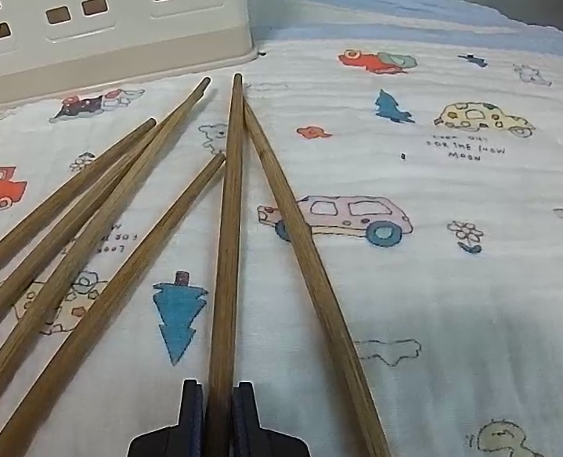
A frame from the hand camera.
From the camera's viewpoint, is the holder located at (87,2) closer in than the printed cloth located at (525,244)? no
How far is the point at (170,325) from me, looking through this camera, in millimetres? 145mm
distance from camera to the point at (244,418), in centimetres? 10.3cm
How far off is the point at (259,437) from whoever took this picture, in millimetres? 94mm
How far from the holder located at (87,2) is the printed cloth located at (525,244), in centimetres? 24.6cm
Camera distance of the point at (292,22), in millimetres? 322mm
